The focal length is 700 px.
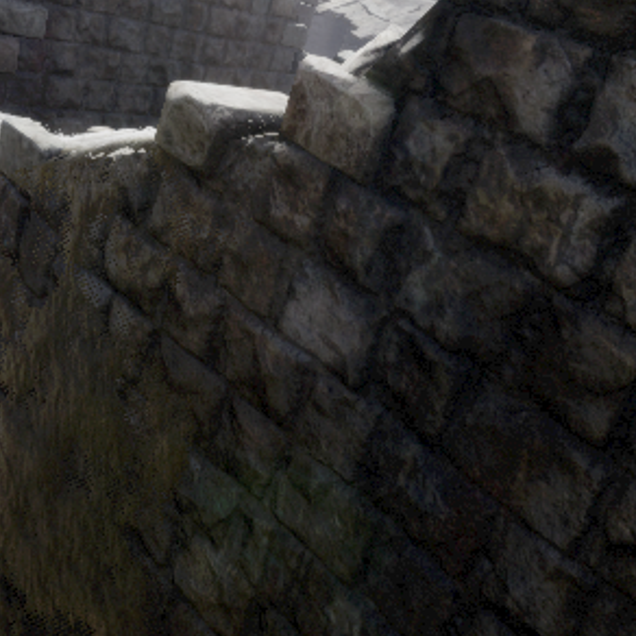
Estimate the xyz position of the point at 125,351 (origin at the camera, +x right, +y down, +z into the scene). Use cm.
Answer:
(-106, 15, 400)

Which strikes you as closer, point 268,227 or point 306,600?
point 268,227

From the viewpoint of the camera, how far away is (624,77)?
2.08m

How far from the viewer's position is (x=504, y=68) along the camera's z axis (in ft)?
7.64

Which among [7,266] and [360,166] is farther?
[7,266]

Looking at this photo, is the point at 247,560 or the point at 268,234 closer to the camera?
the point at 268,234

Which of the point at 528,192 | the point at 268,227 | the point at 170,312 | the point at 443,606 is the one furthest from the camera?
the point at 170,312

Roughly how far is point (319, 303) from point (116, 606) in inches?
94.4

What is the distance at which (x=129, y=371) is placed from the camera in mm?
4043

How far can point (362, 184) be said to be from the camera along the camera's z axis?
9.17ft

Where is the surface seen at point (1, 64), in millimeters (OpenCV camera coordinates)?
(-3457, -2799, 7390)

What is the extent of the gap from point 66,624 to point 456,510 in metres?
3.13

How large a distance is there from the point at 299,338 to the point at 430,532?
96cm

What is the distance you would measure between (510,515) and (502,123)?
1433 mm

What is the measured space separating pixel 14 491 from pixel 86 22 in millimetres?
5533

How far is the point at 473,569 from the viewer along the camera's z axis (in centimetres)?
285

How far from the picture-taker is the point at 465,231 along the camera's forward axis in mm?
2568

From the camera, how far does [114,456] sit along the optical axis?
4207 millimetres

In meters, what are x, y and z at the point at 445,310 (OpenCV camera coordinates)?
(0.49, -0.05, 2.70)

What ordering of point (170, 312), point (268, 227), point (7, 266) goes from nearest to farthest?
point (268, 227) < point (170, 312) < point (7, 266)

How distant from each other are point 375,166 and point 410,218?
26 cm

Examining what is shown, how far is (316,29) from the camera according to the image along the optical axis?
1018 inches

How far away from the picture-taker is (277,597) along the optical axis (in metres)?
3.61
